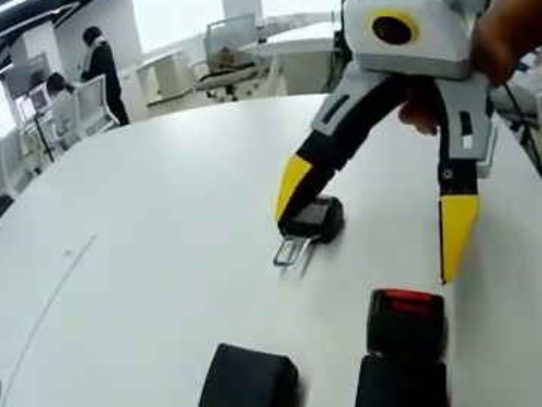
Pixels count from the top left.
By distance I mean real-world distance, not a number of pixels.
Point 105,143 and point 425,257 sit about 793 mm from each other.
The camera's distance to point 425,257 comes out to 241 mm.
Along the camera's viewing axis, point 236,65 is 2514 mm out.
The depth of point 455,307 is 195 mm.
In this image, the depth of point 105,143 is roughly 750 mm.
